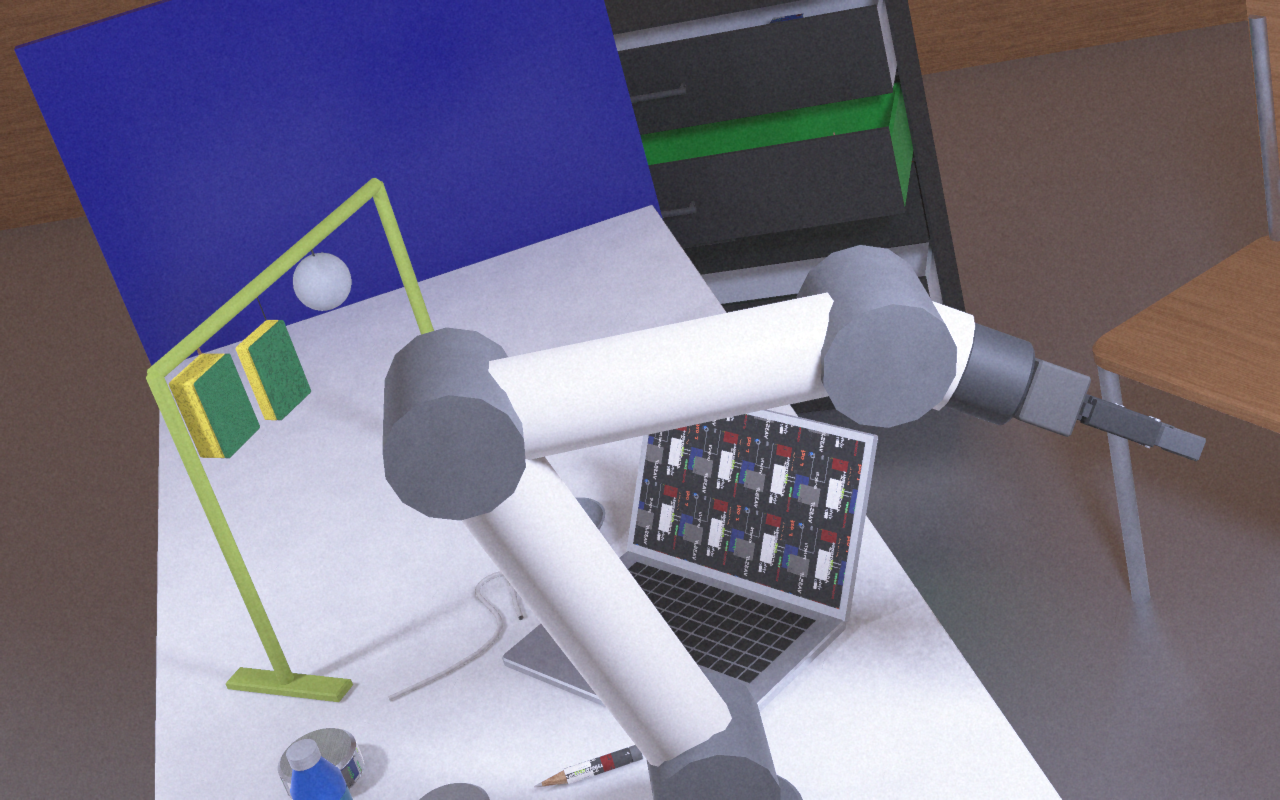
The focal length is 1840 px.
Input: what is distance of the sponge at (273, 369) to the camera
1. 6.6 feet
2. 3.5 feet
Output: 1
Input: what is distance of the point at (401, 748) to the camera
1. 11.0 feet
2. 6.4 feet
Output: 2
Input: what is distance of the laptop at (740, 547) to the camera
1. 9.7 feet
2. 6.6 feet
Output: 2
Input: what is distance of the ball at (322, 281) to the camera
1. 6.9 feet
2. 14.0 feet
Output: 1
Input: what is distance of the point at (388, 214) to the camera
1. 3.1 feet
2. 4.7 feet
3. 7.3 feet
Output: 3
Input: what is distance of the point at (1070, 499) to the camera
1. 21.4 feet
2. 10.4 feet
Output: 2
